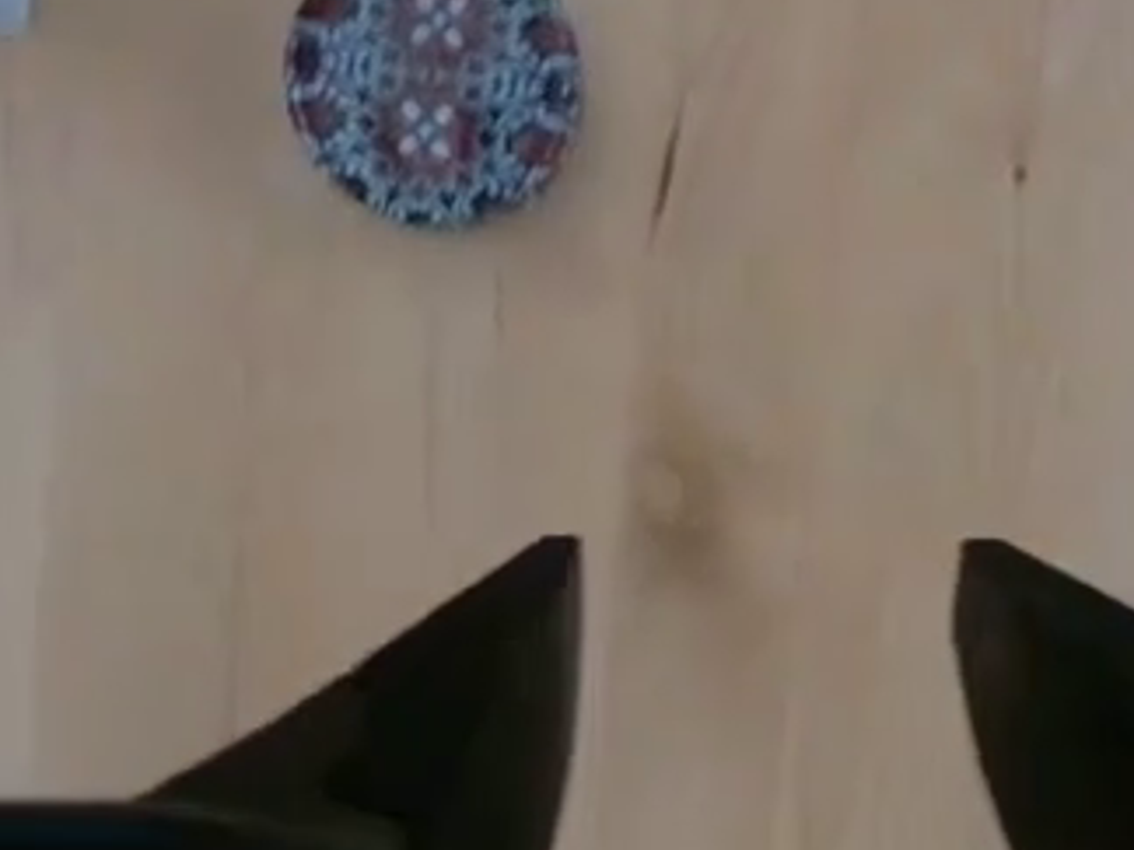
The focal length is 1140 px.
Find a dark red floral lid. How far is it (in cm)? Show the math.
Position in the image: (428, 50)
Endpoints: (288, 76), (579, 76)
Apparent size = 579 − 288 = 291 px
Physical size ≈ 6.2 cm
Distance from the camera = focal length × physical size / apparent size = 1140 × 6.2 / 291 = 24.3 cm
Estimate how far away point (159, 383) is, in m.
0.280
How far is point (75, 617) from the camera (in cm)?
28.2
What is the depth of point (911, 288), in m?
0.290
